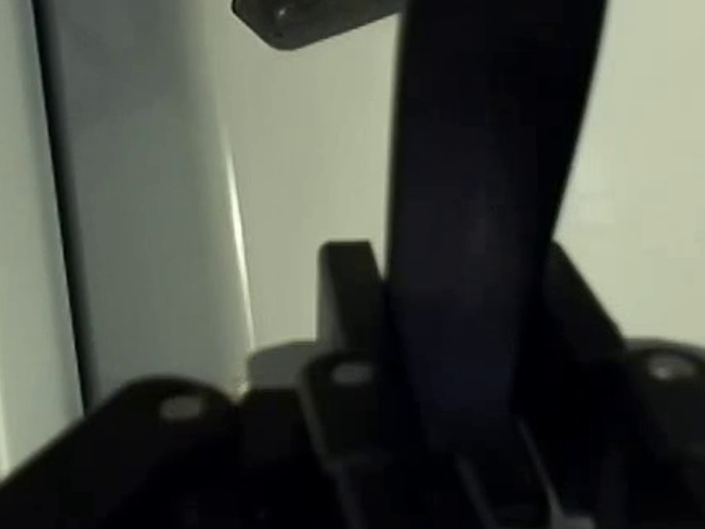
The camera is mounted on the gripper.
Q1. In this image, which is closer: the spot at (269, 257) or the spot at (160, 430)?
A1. spot at (160, 430)

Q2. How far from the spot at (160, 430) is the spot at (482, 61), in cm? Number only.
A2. 5.0

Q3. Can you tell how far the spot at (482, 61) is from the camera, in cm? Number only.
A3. 12.5

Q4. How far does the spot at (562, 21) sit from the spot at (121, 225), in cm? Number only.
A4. 46.7

